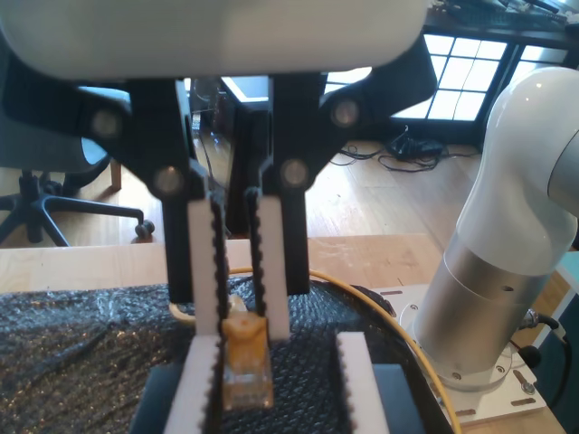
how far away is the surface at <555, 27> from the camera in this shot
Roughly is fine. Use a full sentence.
The distance between the camera and the surface at <555, 27> comes out to 7 ft.
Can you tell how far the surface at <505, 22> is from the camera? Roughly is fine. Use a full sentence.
From the viewpoint of this photo, the surface at <505, 22> is 7 ft away.
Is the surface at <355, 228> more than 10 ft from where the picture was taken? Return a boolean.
False
